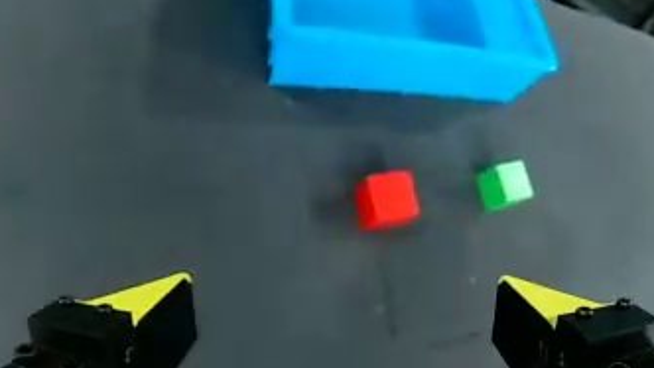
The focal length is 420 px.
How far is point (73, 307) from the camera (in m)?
0.072
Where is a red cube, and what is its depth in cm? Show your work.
Pixel: (387, 193)
Opposite edges: (384, 174), (391, 227)
Size in pixels = √((391 - 384)² + (227 - 174)²) = 53 px
True size ≈ 3.4 cm
Distance = focal length × true size / size in pixels = 420 × 3.4 / 53 = 26.9 cm
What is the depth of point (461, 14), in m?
0.397
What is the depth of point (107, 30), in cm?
27.9
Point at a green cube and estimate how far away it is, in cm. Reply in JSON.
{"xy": [505, 184], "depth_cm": 29.4}
